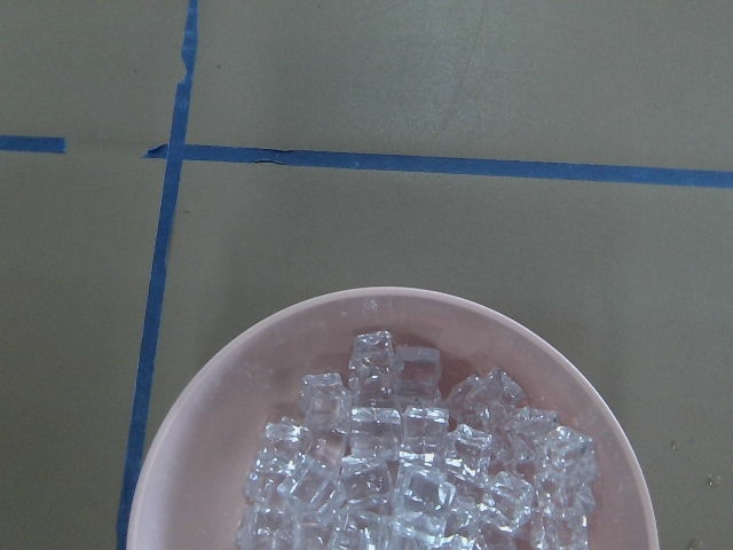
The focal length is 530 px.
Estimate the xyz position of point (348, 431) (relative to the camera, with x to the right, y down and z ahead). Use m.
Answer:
(-0.010, 0.079, 0.264)

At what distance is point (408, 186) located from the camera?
32.4cm

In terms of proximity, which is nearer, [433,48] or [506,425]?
[506,425]

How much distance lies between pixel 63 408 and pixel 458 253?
0.253 meters

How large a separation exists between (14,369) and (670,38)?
45.2cm

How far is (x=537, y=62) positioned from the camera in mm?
331

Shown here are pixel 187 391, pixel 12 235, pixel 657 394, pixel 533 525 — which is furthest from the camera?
pixel 12 235

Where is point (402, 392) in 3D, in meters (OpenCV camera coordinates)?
(0.018, 0.060, 0.268)

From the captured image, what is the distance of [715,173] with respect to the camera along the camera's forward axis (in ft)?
1.038

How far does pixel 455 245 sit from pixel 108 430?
233 millimetres

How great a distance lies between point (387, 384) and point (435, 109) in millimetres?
173

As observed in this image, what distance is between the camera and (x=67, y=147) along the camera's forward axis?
0.338 meters

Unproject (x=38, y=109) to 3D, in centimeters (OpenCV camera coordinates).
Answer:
(-21.4, -10.6, 34.2)

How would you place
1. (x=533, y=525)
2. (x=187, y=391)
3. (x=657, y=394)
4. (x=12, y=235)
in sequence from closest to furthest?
1. (x=187, y=391)
2. (x=533, y=525)
3. (x=657, y=394)
4. (x=12, y=235)

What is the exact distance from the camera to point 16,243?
33.0 centimetres

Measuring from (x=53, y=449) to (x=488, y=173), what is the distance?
1.009 ft

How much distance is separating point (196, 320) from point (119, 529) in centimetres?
12.7

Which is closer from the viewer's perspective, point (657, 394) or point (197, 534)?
point (197, 534)

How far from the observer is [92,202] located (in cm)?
33.2

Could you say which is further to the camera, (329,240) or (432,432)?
(329,240)

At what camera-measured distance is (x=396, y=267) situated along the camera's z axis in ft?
1.042

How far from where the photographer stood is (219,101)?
0.337 meters

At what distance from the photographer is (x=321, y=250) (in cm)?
32.1
